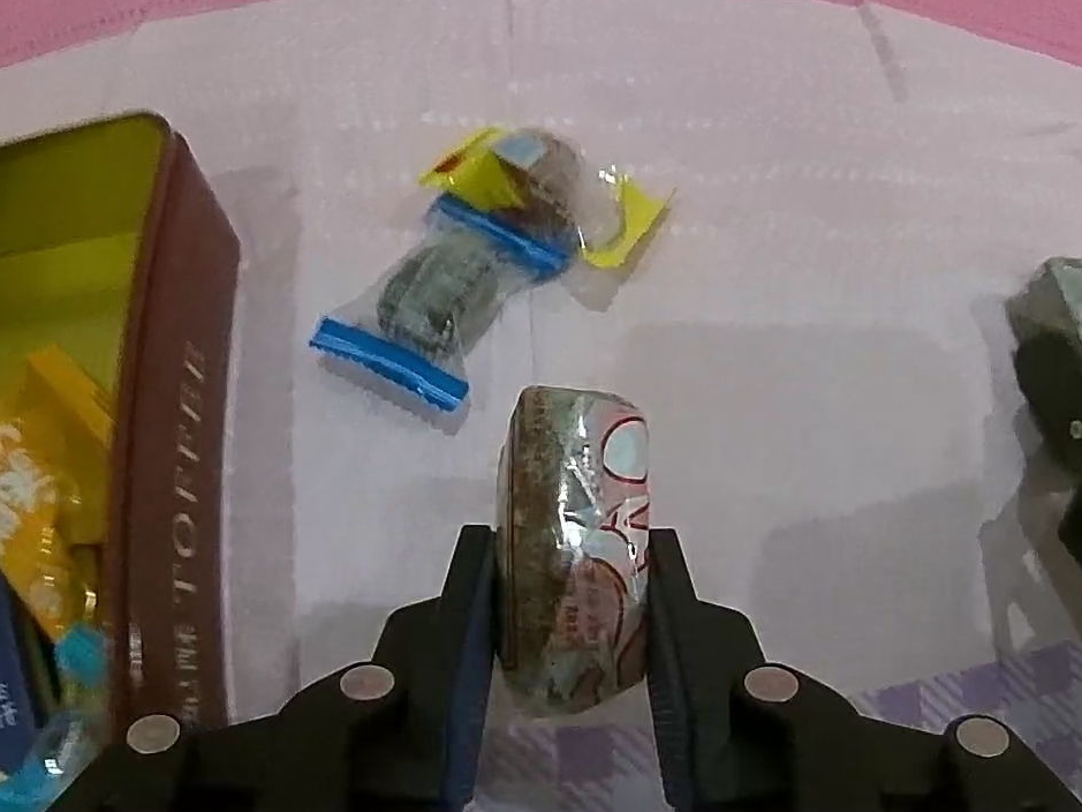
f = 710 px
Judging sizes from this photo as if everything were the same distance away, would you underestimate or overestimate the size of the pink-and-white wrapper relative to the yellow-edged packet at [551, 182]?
overestimate
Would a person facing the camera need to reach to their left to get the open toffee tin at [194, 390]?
no
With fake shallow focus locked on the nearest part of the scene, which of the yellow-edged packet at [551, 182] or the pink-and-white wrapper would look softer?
the yellow-edged packet
